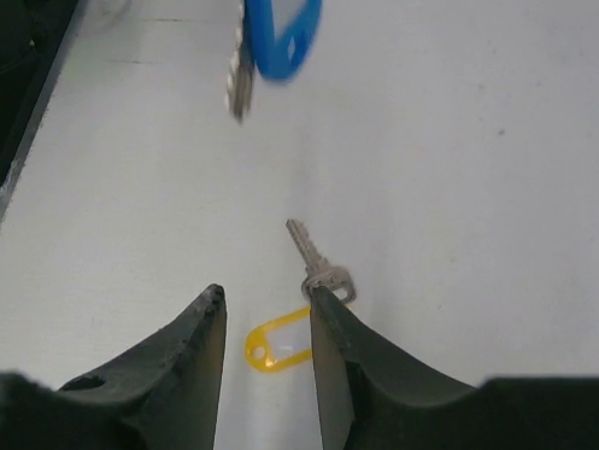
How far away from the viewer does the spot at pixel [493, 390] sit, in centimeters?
3.6 centimeters
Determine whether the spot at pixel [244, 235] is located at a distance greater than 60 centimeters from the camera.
no
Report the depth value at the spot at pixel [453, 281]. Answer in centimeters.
23.2 centimeters
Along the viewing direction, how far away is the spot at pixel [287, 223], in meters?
0.244 meters
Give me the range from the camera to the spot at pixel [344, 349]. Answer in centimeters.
9.3 centimeters
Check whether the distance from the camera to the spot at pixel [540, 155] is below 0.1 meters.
no
